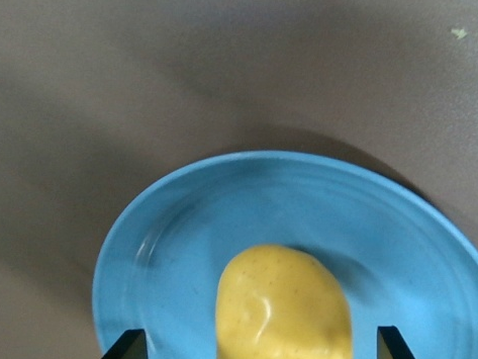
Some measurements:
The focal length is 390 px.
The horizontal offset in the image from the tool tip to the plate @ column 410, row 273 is 6.6 centimeters to the right.
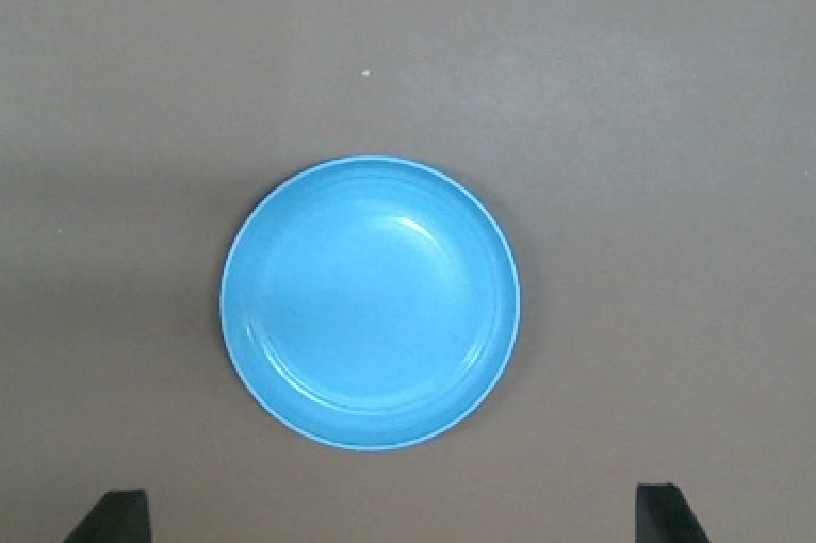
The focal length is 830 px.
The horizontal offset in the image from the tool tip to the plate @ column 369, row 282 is 3.9 centimeters to the left.
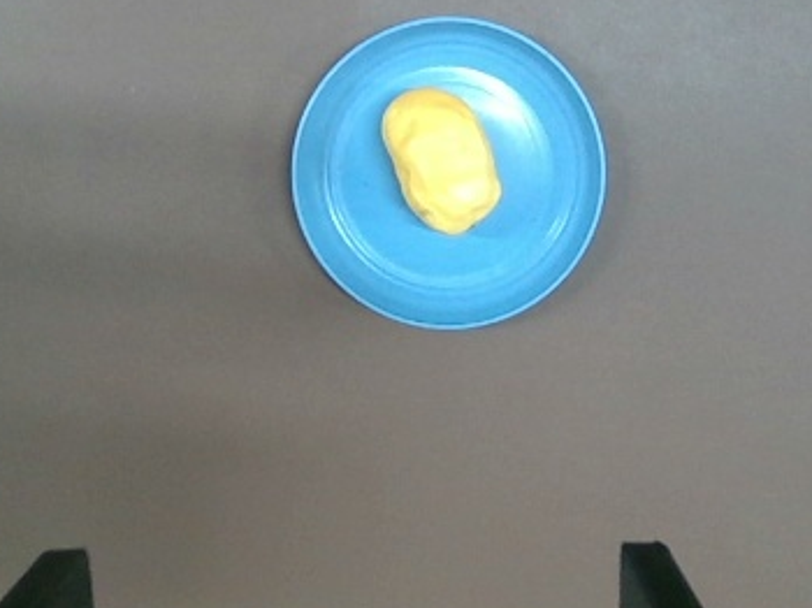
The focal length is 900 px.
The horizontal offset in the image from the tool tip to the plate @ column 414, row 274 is 1.3 centimeters to the right.
